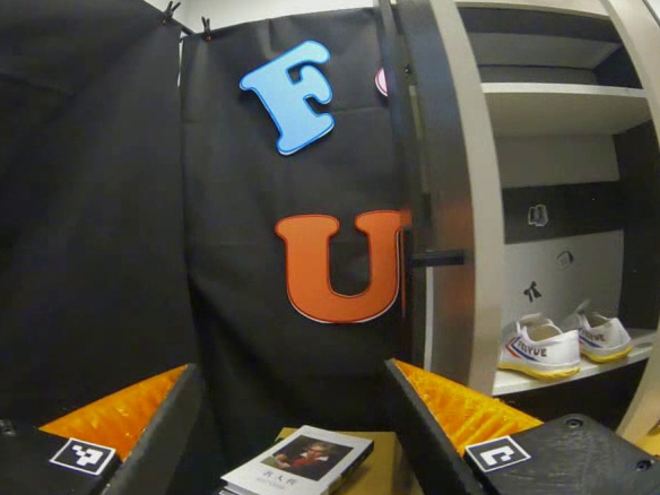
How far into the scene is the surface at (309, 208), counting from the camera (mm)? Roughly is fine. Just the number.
876
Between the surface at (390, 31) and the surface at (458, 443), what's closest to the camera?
surface at (458, 443)
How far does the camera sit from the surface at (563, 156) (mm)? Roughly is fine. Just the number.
589
